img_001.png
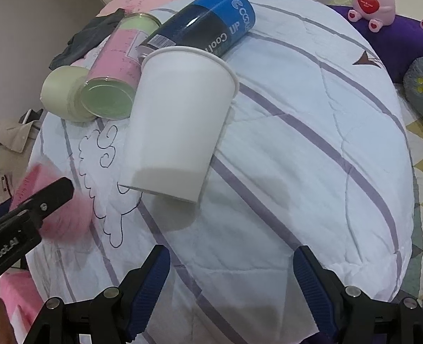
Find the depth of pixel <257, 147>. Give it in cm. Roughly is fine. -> 15
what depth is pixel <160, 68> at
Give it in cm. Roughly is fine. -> 12
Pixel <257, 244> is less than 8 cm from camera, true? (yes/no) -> No
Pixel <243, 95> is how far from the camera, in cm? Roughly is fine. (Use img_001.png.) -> 17
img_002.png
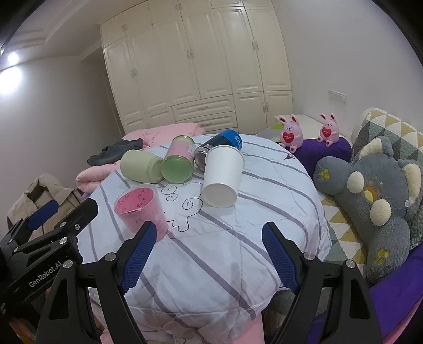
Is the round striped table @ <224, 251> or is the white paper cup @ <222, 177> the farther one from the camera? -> white paper cup
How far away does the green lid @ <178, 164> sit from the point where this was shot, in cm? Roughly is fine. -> 32
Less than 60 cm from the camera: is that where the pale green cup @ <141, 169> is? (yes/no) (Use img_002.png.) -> Yes
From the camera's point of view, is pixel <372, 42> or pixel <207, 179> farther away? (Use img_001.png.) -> pixel <372, 42>
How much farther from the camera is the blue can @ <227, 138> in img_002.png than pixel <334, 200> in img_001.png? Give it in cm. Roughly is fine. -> 23
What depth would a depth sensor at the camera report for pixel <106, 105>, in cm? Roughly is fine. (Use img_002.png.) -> 282
